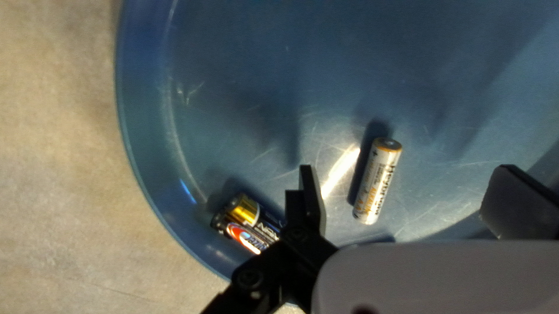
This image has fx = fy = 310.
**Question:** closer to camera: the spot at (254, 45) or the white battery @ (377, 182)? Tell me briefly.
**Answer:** I'd say the spot at (254, 45).

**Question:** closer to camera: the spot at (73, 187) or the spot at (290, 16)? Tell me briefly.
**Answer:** I'd say the spot at (290, 16).

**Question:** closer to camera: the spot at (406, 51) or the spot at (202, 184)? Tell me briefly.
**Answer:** I'd say the spot at (406, 51).

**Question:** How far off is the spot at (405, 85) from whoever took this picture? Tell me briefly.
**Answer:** Roughly 14.8 centimeters.

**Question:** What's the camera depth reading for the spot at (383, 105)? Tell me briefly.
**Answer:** Roughly 15.3 centimeters from the viewpoint.

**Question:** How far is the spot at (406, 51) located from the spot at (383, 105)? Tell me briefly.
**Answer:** Close to 2.6 centimeters.

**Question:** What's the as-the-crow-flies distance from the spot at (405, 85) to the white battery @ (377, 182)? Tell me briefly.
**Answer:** Roughly 5.0 centimeters.

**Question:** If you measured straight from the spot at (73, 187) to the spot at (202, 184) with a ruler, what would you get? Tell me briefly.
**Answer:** Straight line: 7.1 centimeters.

